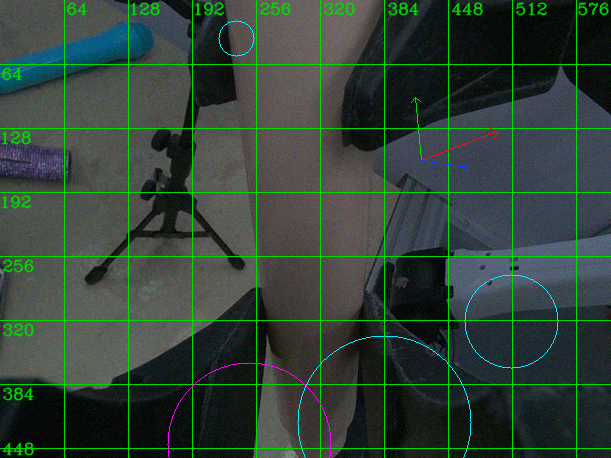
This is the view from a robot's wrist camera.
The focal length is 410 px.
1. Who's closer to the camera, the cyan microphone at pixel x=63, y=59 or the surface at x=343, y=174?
The surface at x=343, y=174
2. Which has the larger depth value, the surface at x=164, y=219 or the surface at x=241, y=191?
The surface at x=241, y=191
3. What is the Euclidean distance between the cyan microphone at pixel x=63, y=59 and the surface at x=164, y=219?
27.9 cm
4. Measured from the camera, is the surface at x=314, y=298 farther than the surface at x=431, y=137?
Nope
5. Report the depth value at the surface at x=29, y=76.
52.5 cm
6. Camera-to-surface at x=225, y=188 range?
56.7 cm
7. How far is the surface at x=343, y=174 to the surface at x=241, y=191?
48.8 cm
